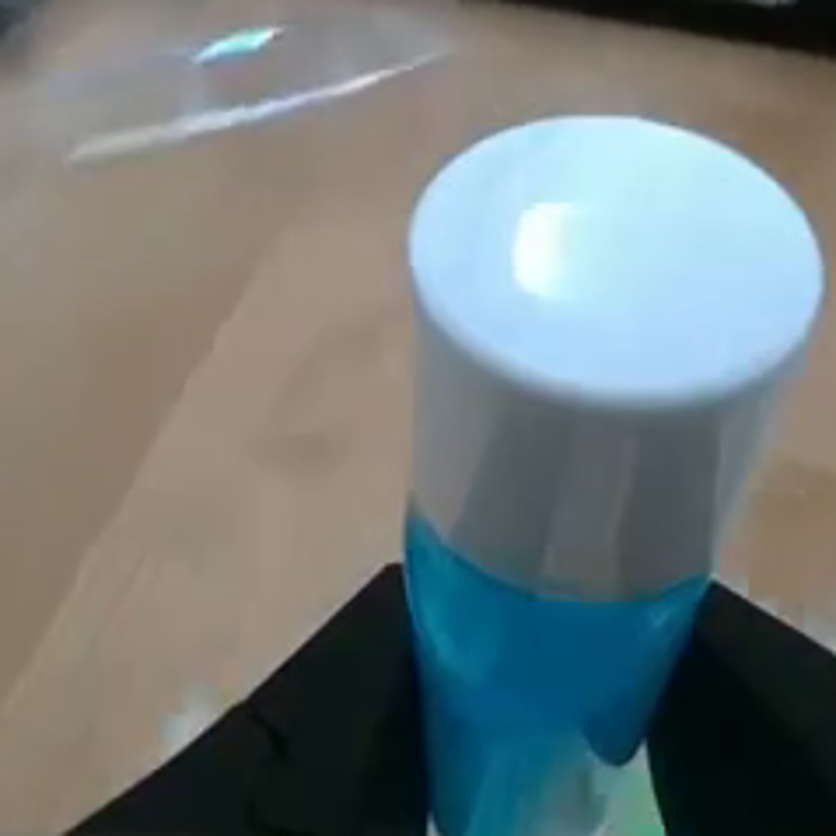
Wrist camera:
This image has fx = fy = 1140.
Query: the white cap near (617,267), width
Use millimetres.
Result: 19 mm
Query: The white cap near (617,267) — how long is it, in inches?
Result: 1.0 in
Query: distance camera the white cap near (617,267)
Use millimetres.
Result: 57 mm
